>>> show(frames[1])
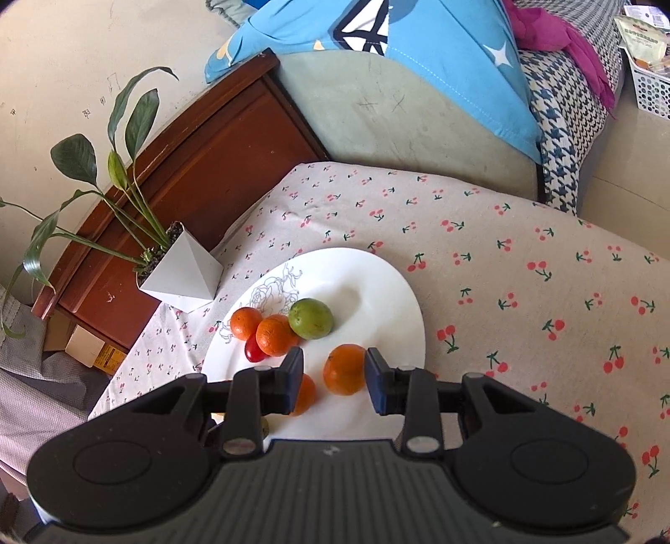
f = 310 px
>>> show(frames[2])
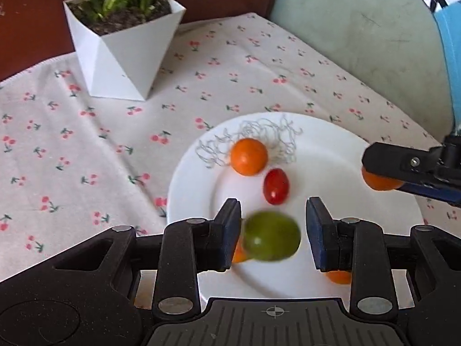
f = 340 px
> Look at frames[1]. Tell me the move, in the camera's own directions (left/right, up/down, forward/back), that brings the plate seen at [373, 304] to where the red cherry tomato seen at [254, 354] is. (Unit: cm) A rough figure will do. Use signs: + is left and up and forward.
(9, -4, 2)
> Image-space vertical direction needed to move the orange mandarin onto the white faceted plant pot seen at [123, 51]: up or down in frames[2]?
up
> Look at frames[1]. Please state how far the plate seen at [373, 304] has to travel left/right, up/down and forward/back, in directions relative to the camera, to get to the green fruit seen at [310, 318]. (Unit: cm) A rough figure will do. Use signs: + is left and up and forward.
(4, -1, -1)
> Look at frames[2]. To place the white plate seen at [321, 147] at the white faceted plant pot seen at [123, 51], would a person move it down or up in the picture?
up
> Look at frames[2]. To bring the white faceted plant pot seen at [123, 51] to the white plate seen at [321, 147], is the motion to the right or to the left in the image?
right
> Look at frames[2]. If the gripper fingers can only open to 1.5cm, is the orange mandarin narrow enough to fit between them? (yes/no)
No.
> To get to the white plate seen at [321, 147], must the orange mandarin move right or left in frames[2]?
right
